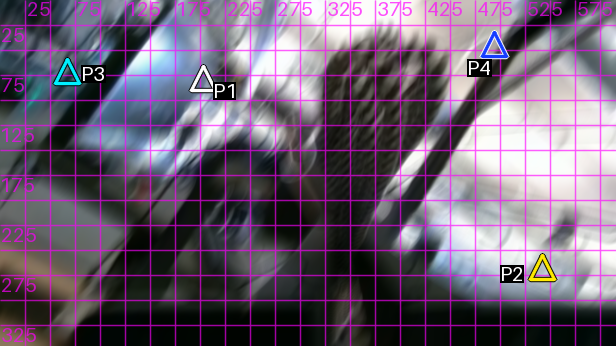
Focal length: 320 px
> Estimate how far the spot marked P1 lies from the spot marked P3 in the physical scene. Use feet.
around 14.2 ft
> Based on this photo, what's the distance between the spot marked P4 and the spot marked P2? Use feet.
around 11.8 ft
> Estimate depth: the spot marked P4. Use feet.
around 8.7 ft
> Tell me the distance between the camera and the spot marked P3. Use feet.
around 14.5 ft
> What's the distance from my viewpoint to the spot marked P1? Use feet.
around 4.5 ft
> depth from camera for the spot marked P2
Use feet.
around 14.8 ft
